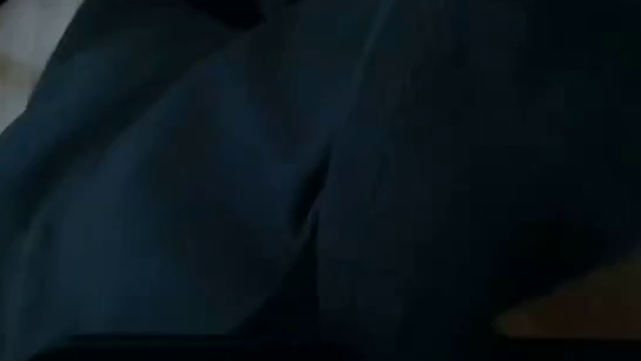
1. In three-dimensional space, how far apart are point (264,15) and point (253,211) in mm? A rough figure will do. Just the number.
92
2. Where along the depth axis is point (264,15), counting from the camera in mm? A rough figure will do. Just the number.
175
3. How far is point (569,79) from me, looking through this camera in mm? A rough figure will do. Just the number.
117
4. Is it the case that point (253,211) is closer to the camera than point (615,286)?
Nope.
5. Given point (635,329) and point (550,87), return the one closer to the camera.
point (635,329)
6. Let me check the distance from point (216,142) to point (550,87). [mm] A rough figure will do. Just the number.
120
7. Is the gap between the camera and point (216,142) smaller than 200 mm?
Yep.
